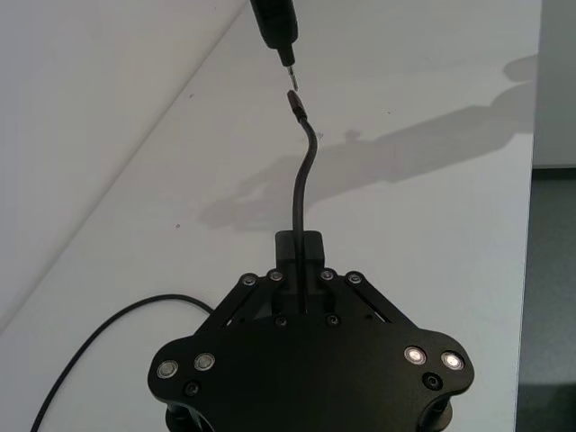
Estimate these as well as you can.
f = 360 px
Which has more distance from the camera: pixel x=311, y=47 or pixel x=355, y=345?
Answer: Pixel x=311, y=47.
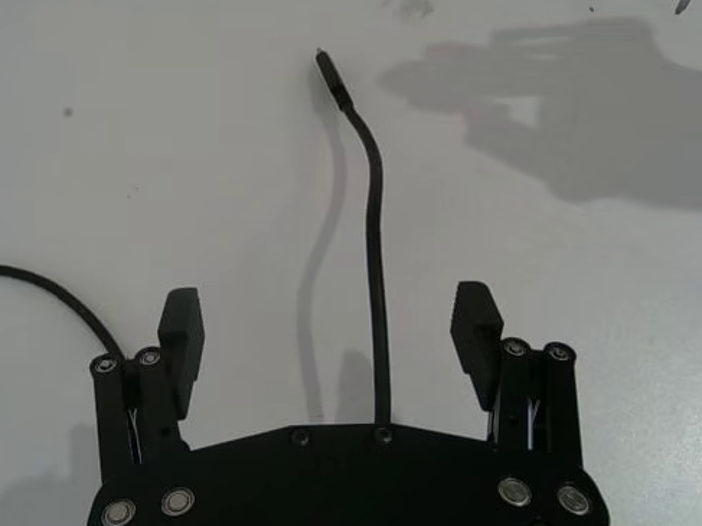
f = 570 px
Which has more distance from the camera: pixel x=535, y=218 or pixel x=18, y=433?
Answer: Pixel x=535, y=218.
